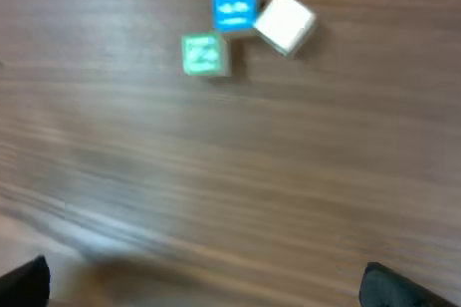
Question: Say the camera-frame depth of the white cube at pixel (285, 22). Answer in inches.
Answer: Approximately 9.1 in.

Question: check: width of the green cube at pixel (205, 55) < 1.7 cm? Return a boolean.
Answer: false

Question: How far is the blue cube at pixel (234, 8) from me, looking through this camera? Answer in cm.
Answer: Roughly 23.9 cm.

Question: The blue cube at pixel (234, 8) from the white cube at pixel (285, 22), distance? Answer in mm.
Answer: Just about 39 mm.

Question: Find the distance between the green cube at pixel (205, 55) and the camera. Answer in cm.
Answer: About 25.0 cm.

